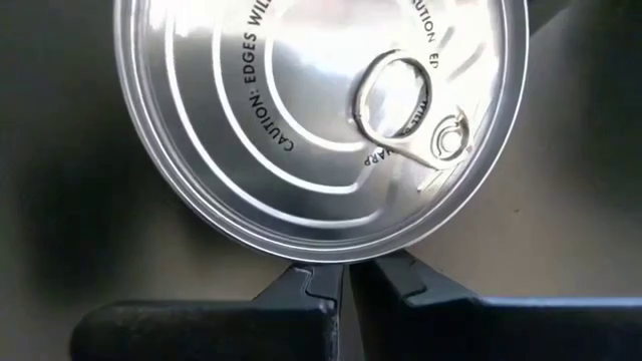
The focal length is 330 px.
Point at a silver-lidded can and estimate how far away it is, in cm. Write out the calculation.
Pixel: (324, 109)
Edges: (137, 130), (510, 130)
Span in the image = 510 - 137 = 373 px
True span ~ 9.8 cm
Depth = focal length * true span / span in the image = 330 * 9.8 / 373 = 8.7 cm
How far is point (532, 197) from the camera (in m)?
0.125
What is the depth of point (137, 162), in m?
0.082
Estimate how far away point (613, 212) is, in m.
0.141
